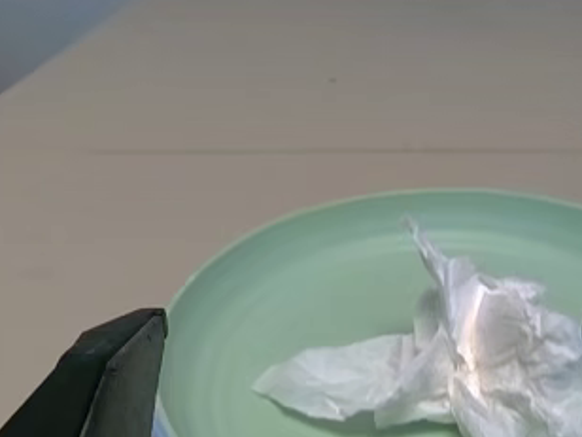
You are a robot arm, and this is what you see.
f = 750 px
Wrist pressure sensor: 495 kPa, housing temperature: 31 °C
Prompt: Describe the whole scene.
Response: A round, pale green plate sits on a light beige surface, with a crumpled white tissue-like item on it. A dark gripper finger reaches in from the lower left. The upper left corner is a bluish grey area beyond the surface.

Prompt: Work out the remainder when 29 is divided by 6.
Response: 5

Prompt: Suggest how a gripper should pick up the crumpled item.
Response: Pinch a raised fold gently.

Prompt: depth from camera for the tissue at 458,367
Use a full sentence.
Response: Seen from the camera, the tissue at 458,367 lies at a depth of 21.1 centimeters.

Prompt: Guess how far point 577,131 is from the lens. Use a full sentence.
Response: Looking through the camera, point 577,131 is about 46.7 centimeters away.

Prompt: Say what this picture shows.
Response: A crumpled white tissue-like item lies on a pale green plate, with a dark gripper finger nearby.

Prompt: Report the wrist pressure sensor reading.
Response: 495 kPa

